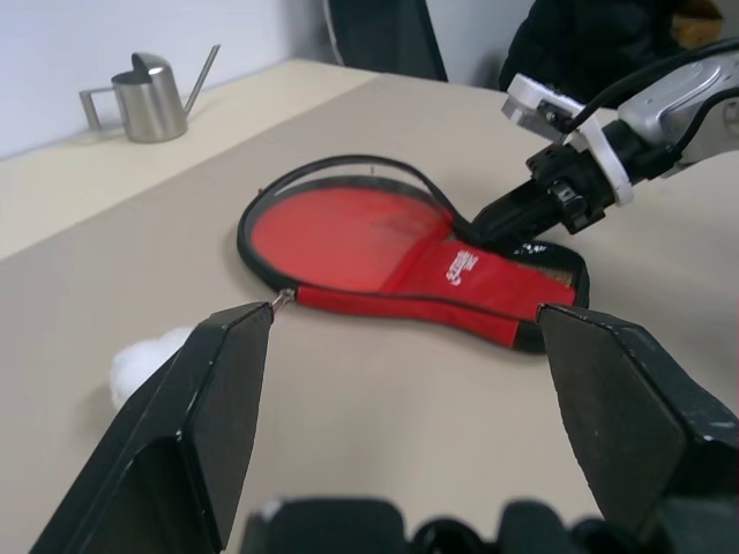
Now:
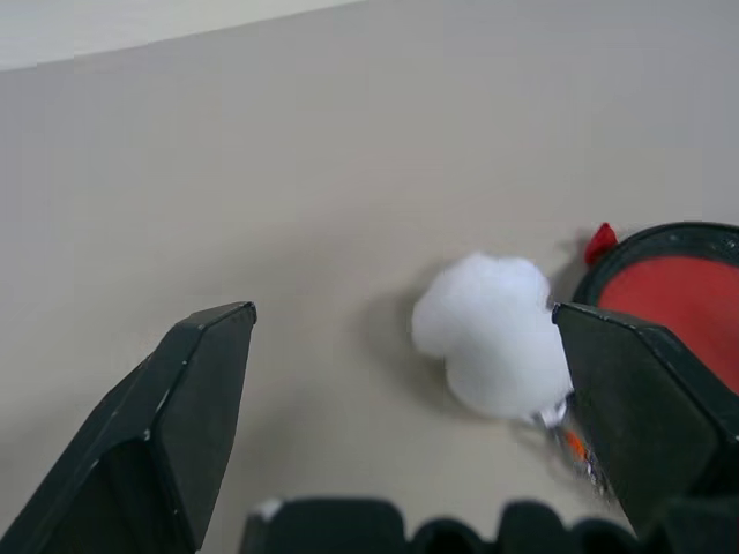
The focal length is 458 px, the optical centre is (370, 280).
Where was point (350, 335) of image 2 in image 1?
hidden
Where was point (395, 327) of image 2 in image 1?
hidden
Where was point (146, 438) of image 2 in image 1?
on the gripper
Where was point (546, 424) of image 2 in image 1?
hidden
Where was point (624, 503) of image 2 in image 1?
on the gripper
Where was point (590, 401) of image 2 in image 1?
on the gripper
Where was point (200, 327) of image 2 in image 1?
on the gripper
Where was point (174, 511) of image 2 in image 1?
on the gripper
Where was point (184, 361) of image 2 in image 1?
on the gripper
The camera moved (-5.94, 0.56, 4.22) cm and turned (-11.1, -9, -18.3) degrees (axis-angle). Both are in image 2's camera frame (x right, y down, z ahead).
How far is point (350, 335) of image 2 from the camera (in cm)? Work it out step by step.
Match in image 1: hidden, so can't triangulate
Estimated depth ~ 19.0 cm
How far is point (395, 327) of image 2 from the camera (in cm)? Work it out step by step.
Match in image 1: hidden, so can't triangulate
Estimated depth ~ 19.6 cm
